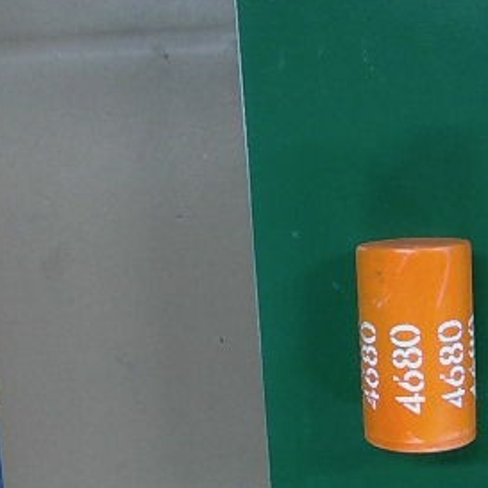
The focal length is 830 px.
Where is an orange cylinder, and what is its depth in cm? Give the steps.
Pixel: (413, 279)
Edges: (359, 347), (472, 343)
Apparent size = √((472 - 359)² + (347 - 343)²) = 113 px
Real size ≈ 4.6 cm
Depth = focal length × real size / apparent size = 830 × 4.6 / 113 = 33.8 cm
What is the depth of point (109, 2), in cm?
40.9
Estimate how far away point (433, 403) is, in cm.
32.7
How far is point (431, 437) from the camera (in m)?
0.329
